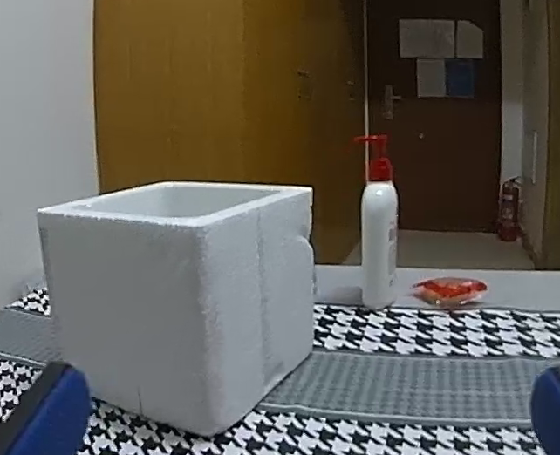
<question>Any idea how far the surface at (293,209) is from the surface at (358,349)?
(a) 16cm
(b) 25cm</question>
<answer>(a) 16cm</answer>
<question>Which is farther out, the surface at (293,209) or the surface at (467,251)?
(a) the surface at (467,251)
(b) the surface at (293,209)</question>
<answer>(a) the surface at (467,251)</answer>
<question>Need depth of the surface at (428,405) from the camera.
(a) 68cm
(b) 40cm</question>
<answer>(b) 40cm</answer>
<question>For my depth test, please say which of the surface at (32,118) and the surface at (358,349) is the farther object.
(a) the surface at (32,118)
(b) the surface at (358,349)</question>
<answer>(a) the surface at (32,118)</answer>
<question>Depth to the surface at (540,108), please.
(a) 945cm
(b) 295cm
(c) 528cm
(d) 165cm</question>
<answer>(b) 295cm</answer>
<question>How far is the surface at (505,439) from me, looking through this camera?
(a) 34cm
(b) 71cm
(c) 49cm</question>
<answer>(a) 34cm</answer>
